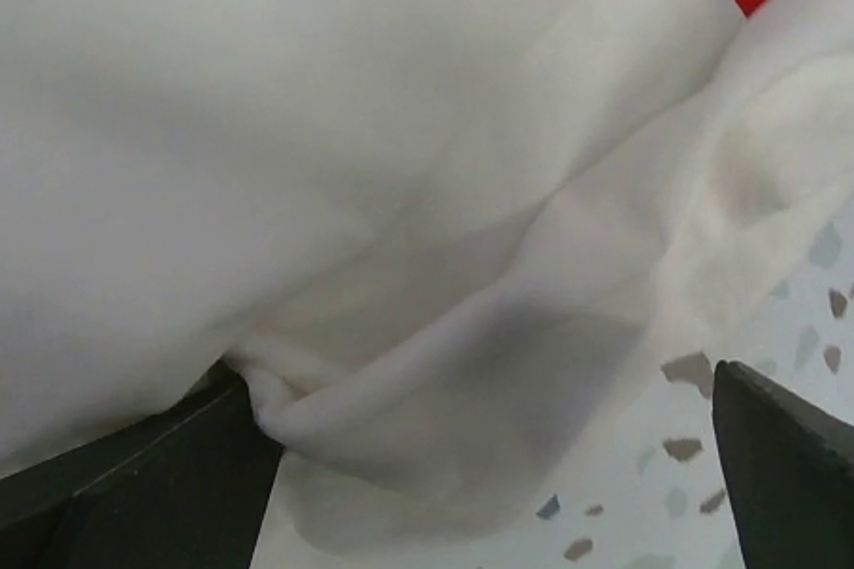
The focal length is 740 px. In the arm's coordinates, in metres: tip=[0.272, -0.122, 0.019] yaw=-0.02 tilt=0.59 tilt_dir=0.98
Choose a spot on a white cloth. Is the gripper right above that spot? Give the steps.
White cloth: at (376, 97)
Going straight down, the gripper lands at: (495, 375)
Error right in the picture ≈ -0.021 m
Error up in the picture ≈ 0.057 m
Picture right, in the arm's axes = (cos(yaw), sin(yaw)) = (cos(-0.02), sin(-0.02)) = (1.000, -0.020)
Picture up, in the arm's axes = (-sin(yaw), cos(yaw)) = (0.020, 1.000)
Move = error right × picture right + error up × picture up = -0.021 × (1.000, -0.020) + 0.057 × (0.020, 1.000) = (-0.020, 0.057) m
Goal = tip + move = (0.272, -0.122) + (-0.020, 0.057) = (0.252, -0.065) m
Length of the move = √((-0.020)² + 0.057²) = 0.060 m
Lined up (within 0.02 m)? 0.060 ≥ 0.02, so no
